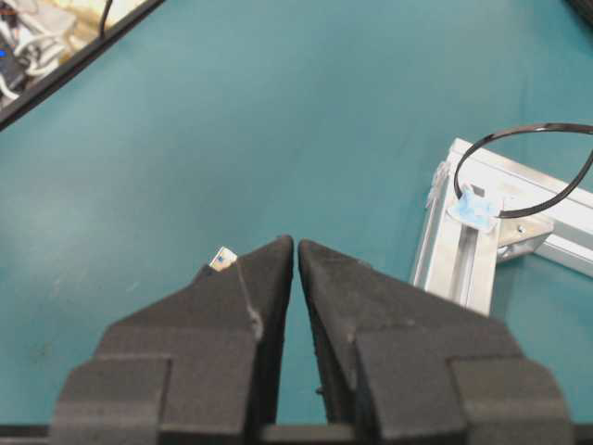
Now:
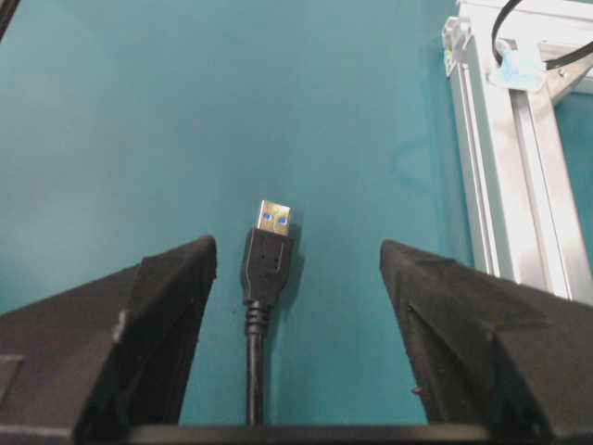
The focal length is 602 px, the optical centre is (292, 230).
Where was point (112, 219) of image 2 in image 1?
[97, 223]
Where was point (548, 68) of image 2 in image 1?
[501, 215]
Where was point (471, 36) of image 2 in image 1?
[447, 176]
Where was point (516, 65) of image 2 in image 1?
[473, 205]
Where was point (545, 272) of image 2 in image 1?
hidden
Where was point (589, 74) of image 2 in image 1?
[549, 240]
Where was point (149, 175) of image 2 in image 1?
[142, 202]
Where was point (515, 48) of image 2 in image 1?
[481, 195]
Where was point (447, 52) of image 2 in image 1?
[432, 189]
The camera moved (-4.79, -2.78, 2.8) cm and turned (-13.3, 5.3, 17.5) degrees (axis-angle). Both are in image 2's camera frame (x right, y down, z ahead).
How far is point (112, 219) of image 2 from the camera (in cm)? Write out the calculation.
In image 1: (97, 223)
Lens distortion: small
Corrected for the turn = (97, 223) rotated by (13.3, -5.3, -17.5) degrees = (15, 152)
Parallax in x = 15 - 112 = -97 px
Pixels from centre = 15 - 292 = -277 px
Depth = (focal length * move right - pixels from centre * move ahead) / parallax = (602 * (-4.79) - (-277) * 2.8) / (-97) = (-2883.58 - (-775.6)) / (-97) = -2107.98 / (-97) = 21.7 cm
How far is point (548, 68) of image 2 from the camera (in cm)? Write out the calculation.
In image 1: (501, 215)
Lens distortion: small
Corrected for the turn = (501, 215) rotated by (13.3, -5.3, -17.5) degrees = (413, 20)
Parallax in x = 413 - 548 = -135 px
Pixels from centre = 413 - 292 = 121 px
Depth = (focal length * move right - pixels from centre * move ahead) / parallax = (602 * (-4.79) - 121 * 2.8) / (-135) = (-2883.58 - 338.8) / (-135) = -3222.38 / (-135) = 23.9 cm
